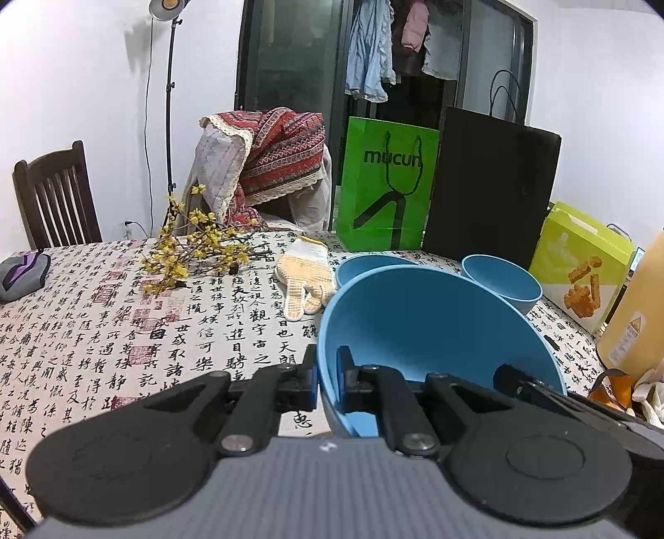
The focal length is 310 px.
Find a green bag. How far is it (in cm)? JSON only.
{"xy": [386, 187], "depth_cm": 59.0}
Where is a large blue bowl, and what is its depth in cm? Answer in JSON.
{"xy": [432, 324], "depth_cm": 20.6}
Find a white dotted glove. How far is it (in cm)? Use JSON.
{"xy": [303, 278], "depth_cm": 50.0}
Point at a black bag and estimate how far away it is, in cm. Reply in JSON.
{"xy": [490, 187], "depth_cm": 56.1}
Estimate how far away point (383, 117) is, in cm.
305.4
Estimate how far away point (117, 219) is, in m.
1.329
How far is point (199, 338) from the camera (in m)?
0.379
